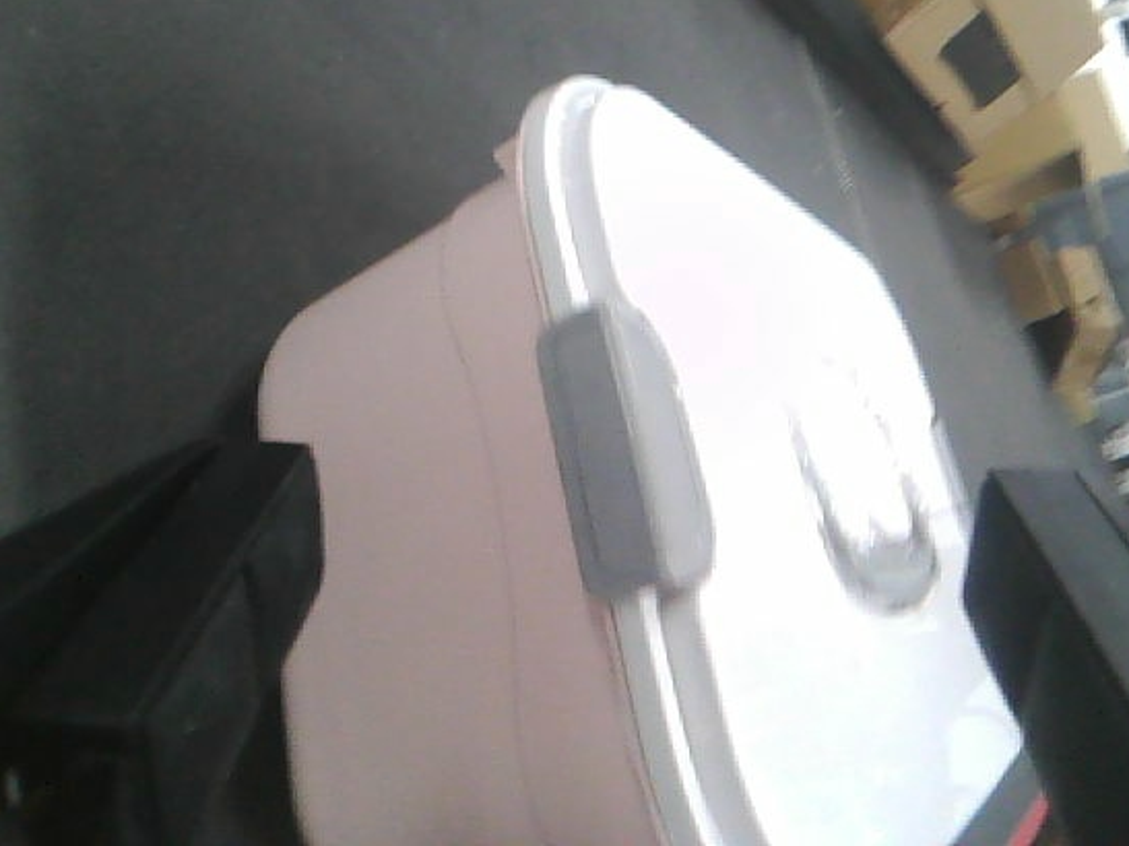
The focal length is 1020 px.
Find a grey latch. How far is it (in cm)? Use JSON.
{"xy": [630, 475], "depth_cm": 21.9}
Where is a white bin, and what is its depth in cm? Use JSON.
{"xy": [764, 675], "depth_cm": 22.9}
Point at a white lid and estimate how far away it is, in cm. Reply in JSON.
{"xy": [818, 706], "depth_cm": 24.4}
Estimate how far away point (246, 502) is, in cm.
10.8
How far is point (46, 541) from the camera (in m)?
0.09
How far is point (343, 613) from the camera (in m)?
0.27
